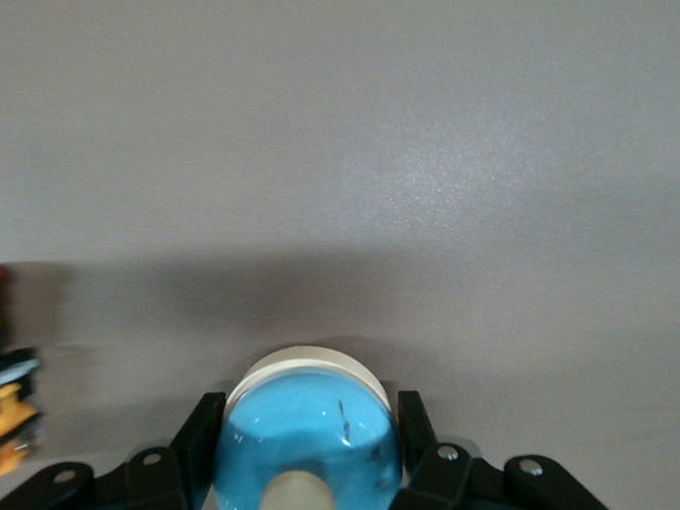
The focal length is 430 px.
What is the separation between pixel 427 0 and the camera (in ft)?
0.531

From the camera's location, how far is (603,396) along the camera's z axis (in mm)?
170

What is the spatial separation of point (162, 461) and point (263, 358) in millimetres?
62

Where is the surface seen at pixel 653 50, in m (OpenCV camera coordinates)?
(0.119, -0.077, 0.162)

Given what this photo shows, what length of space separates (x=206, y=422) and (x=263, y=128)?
0.347 ft

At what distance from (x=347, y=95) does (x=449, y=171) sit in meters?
0.048

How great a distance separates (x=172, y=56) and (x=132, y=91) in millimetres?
20

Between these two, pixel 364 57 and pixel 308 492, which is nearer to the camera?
pixel 308 492

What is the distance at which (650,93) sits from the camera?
0.535 ft

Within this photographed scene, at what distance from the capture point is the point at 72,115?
165 mm

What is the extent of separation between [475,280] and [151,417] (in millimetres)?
139

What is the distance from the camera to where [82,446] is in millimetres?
171

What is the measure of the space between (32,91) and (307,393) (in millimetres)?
155

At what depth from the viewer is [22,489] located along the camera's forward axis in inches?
3.93

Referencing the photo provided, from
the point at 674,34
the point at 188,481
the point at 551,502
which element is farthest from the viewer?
the point at 674,34

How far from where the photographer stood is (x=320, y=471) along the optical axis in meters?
0.115

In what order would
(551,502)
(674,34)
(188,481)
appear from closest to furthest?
(551,502) < (188,481) < (674,34)

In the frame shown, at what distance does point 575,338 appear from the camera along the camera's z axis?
0.169 meters

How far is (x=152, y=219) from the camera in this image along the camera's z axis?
0.547ft

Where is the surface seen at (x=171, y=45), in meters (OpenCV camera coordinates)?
(-0.064, -0.080, 0.163)

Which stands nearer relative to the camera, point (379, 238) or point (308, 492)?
point (308, 492)

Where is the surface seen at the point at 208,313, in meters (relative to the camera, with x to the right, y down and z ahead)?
(-0.051, 0.023, 0.169)

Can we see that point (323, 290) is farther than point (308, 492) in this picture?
Yes
